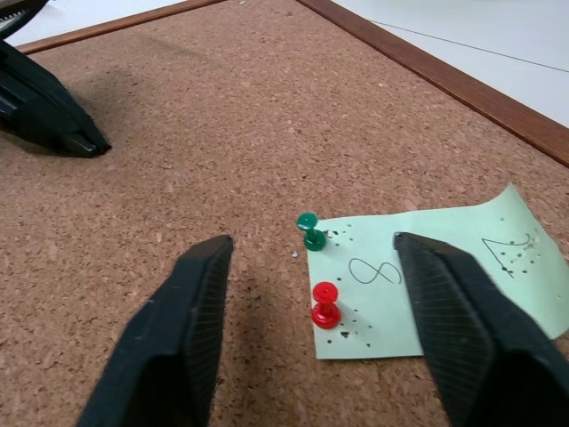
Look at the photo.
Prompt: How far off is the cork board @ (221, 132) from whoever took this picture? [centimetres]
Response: 16.5 centimetres

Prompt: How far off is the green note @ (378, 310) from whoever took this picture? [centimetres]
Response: 10.0 centimetres

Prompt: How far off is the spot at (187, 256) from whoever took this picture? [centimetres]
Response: 9.0 centimetres

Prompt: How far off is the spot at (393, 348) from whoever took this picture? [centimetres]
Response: 9.3 centimetres

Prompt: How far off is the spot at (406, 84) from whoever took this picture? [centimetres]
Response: 17.7 centimetres

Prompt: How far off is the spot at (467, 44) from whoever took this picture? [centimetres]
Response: 22.6 centimetres

